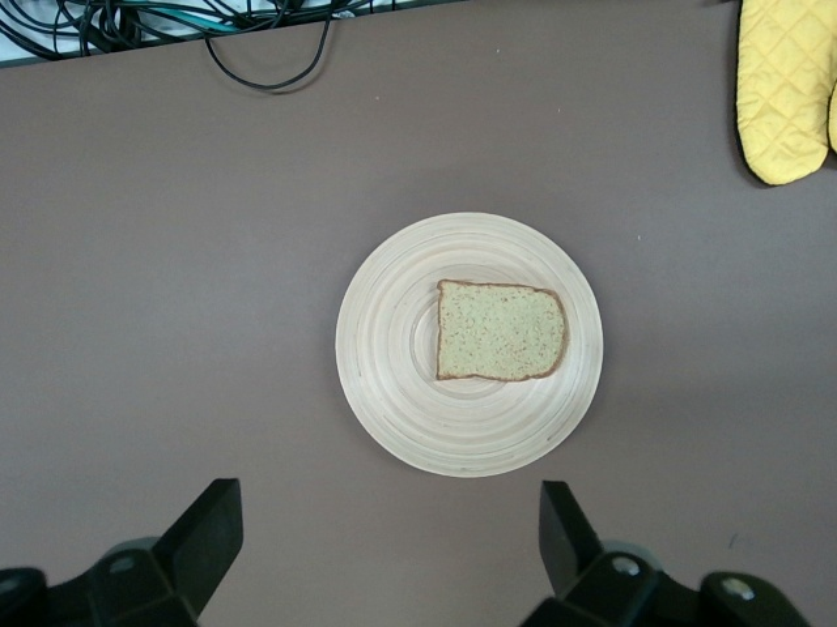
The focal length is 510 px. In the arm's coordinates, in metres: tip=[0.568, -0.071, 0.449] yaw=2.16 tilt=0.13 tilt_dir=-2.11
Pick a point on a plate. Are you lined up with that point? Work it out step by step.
Plate: pixel (466, 427)
Spot straight below the gripper: (436, 381)
Error right in the image ≈ 0.034 m
Error up in the image ≈ -0.054 m
Image right, in the arm's axes = (cos(yaw), sin(yaw)) = (cos(2.16), sin(2.16)) = (-0.556, 0.831)
Image up, in the arm's axes = (-sin(yaw), cos(yaw)) = (-0.831, -0.556)
Move = error right × image right + error up × image up = 0.034 × (-0.556, 0.831) + (-0.054) × (-0.831, -0.556) = (0.026, 0.058) m
Goal = tip + move = (0.568, -0.071) + (0.026, 0.058) = (0.594, -0.013) m
Length of the move = √(0.026² + 0.058²) = 0.064 m
Lined up (within 0.02 m)? 0.064 ≥ 0.02, so no
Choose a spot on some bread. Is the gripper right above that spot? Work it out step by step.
Bread: pixel (501, 332)
Spot straight below the gripper: (436, 381)
Error right in the image ≈ 0.076 m
Error up in the image ≈ 0.058 m
Image right, in the arm's axes = (cos(yaw), sin(yaw)) = (cos(2.16), sin(2.16)) = (-0.556, 0.831)
Image up, in the arm's axes = (-sin(yaw), cos(yaw)) = (-0.831, -0.556)
Move = error right × image right + error up × image up = 0.076 × (-0.556, 0.831) + 0.058 × (-0.831, -0.556) = (-0.090, 0.031) m
Goal = tip + move = (0.568, -0.071) + (-0.090, 0.031) = (0.478, -0.040) m
Length of the move = √((-0.090)² + 0.031²) = 0.095 m
Lined up (within 0.02 m)? 0.095 ≥ 0.02, so no
